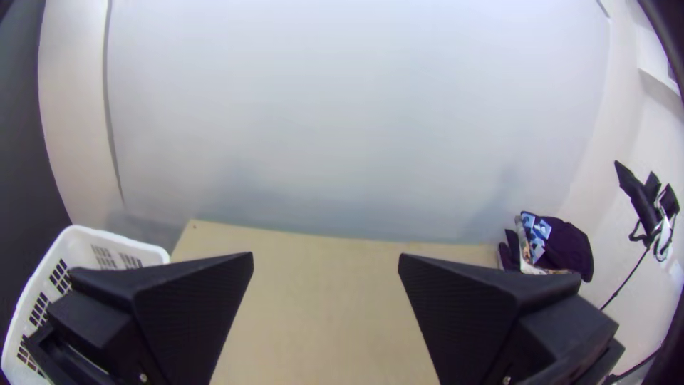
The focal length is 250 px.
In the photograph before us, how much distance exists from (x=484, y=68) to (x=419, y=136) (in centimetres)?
28.3

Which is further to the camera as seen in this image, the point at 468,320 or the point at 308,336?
the point at 308,336

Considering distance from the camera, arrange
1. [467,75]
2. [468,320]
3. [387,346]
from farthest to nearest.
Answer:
[467,75] > [387,346] > [468,320]

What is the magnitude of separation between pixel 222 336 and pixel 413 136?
63.8cm

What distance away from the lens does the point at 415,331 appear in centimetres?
41.7

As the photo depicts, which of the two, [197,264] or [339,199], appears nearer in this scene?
[197,264]

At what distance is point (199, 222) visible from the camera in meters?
0.574

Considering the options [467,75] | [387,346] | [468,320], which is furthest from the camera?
[467,75]

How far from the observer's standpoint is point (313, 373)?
1.067 ft

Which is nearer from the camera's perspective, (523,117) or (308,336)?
(308,336)

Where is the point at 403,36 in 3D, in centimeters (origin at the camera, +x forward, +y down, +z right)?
(46.7, -37.8, 18.5)

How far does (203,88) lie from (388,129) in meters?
0.487

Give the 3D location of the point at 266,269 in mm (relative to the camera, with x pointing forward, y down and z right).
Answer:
(496, 154, -125)

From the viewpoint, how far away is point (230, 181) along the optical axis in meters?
0.665

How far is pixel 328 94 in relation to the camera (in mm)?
549

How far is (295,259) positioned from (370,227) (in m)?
0.311

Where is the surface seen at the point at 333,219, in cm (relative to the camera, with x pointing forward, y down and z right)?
(74.1, 6.7, 2.5)

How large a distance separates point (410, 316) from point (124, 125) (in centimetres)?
93.3

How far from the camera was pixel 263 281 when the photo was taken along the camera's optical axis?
0.469 meters

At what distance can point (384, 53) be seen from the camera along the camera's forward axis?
493 millimetres

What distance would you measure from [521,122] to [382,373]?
79.2 cm

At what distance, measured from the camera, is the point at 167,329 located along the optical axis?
4.7 centimetres

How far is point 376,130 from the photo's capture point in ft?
1.974
